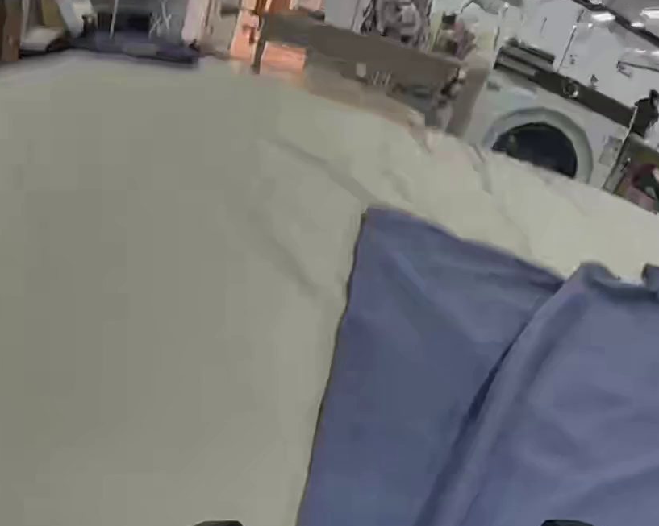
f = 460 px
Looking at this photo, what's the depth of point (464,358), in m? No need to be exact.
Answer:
0.33m
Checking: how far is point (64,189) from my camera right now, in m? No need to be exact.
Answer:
0.41m
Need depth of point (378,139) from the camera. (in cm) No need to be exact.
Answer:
83cm
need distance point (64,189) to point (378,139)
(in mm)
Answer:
565mm
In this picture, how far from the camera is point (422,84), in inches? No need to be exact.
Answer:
66in
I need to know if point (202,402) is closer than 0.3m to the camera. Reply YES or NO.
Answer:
YES
